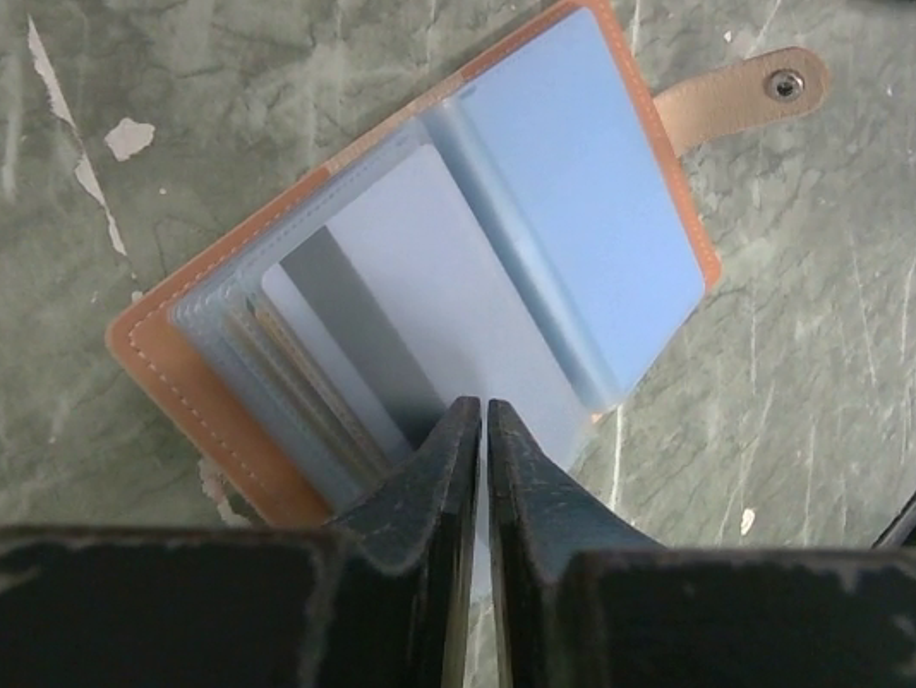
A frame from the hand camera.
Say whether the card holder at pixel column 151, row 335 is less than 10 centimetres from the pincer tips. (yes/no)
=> Yes.
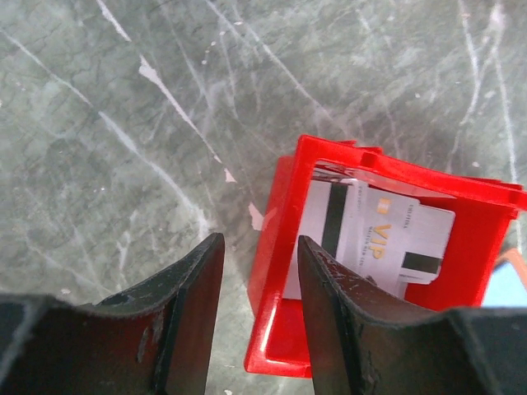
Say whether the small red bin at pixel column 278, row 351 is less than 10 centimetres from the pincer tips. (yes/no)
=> Yes.
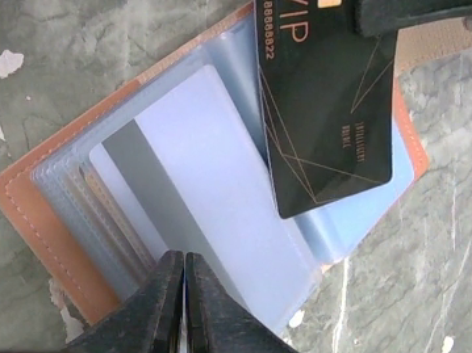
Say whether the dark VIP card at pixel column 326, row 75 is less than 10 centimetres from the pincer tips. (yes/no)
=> Yes.
